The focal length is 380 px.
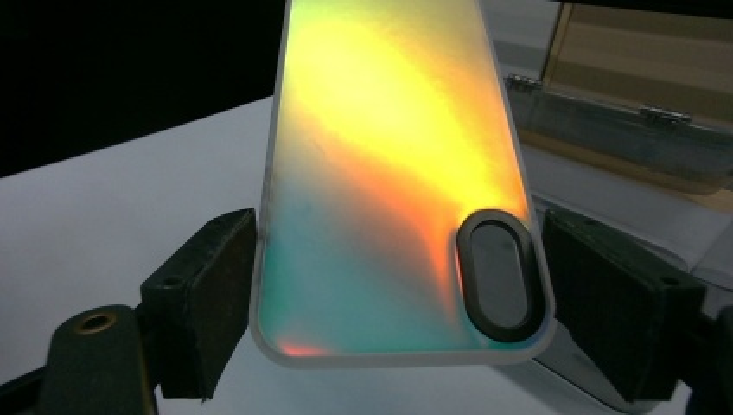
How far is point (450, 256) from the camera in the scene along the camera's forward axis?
9.3 cm

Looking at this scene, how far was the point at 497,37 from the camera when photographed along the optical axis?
52.55 inches

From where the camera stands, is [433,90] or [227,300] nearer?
[227,300]

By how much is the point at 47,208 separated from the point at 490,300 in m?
0.387

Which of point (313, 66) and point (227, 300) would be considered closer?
point (227, 300)

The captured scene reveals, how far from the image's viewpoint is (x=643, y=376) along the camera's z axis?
2.66 inches

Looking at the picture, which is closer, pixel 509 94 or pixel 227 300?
pixel 227 300

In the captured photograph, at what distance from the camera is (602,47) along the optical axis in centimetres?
116.8

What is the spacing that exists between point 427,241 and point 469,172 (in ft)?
0.078

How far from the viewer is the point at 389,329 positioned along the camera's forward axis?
87 millimetres

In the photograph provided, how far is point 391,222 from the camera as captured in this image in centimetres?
9.6

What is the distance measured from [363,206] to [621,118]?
27.2cm

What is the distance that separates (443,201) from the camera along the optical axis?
98 mm

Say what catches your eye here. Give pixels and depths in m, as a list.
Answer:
- case [389,173]: 0.103 m

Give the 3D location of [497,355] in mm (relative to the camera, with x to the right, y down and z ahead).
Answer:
(30, 34, 85)

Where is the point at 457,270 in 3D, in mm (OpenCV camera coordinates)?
(22, 16, 92)

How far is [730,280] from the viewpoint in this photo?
226mm

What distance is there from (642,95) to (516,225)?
139.8 cm
